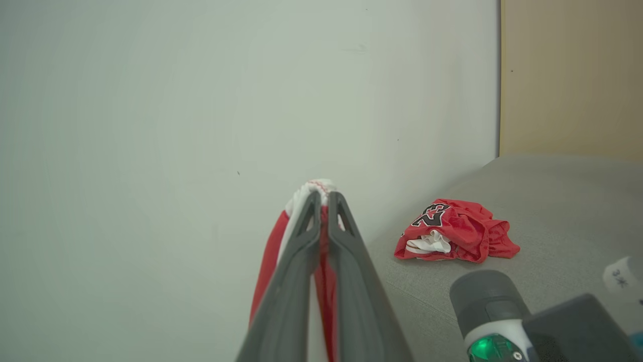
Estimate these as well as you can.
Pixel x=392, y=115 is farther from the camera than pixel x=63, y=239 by 16.8 inches.
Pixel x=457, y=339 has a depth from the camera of 15.7 inches.
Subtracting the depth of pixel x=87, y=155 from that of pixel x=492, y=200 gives 13.1 inches.
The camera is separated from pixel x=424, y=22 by 31.9 inches.
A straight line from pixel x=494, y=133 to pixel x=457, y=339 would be 52.1 inches long.
